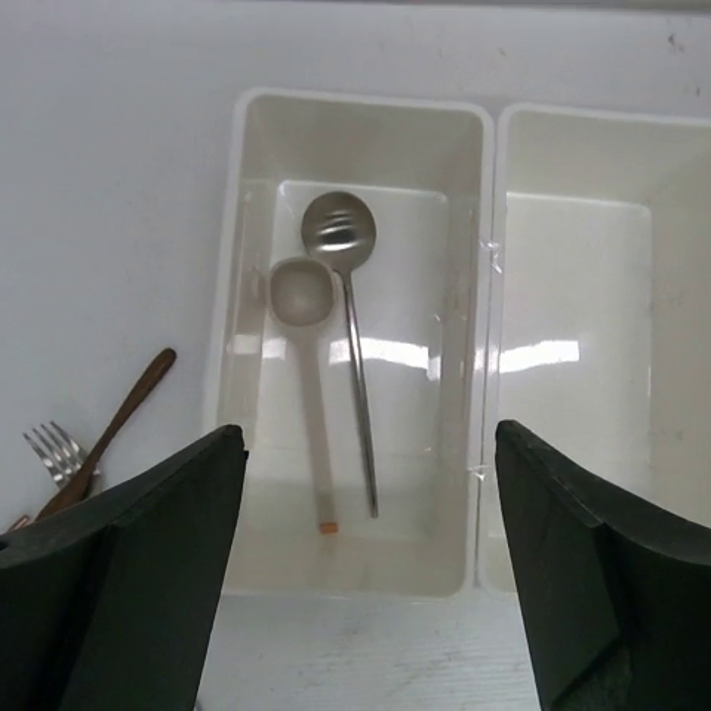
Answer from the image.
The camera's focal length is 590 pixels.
the silver spoon at <338, 230> left/right of gripper: Left
end effector approach distance the silver spoon at <338, 230>: 0.23 meters
